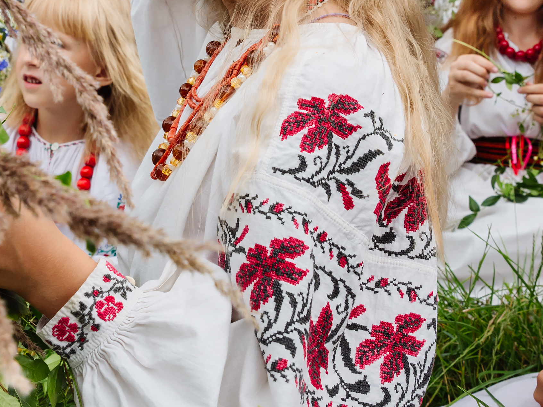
The distance between the lens and the embroidered sleeve cuff seen at (88, 314) is 0.689 m.
The distance between the lens and the girl wearing flower crown seen at (528, 112) is 1.739 m.
The distance between the lens and the spot at pixel (514, 125) is 1.797 m.
The distance between the lens and the spot at pixel (291, 178) is 0.716 m.
The distance between the lens and the spot at pixel (351, 194) is 0.738 m.
The distance between the lens and the spot at pixel (292, 199) is 0.710 m.
